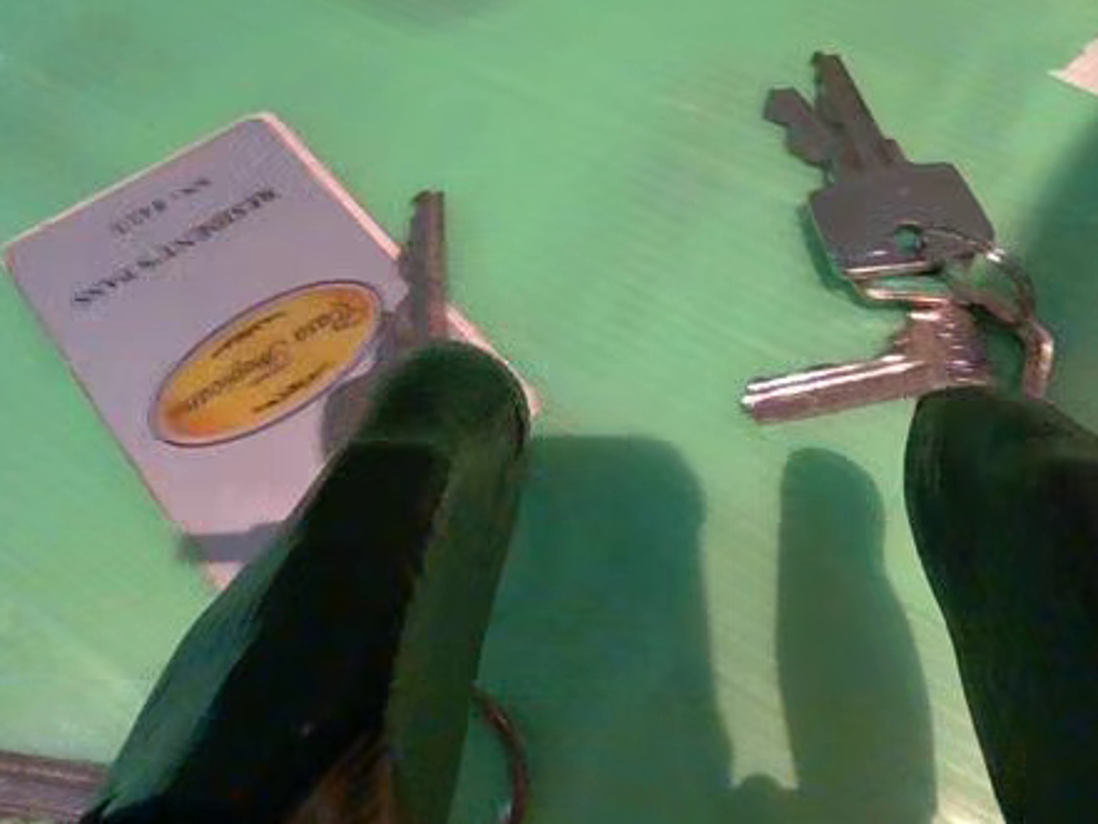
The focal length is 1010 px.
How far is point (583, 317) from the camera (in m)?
0.15
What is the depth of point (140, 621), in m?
0.13
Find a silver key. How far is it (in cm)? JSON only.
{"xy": [890, 215], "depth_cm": 15.7}
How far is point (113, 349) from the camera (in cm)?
15.5
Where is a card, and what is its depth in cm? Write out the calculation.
Pixel: (215, 297)
Edges: (104, 420), (386, 232)
Apparent size = sqrt((386 - 104)^2 + (420 - 232)^2) = 339 px
Physical size: about 5.1 cm
Distance from the camera = focal length * physical size / apparent size = 1010 * 5.1 / 339 = 15.2 cm
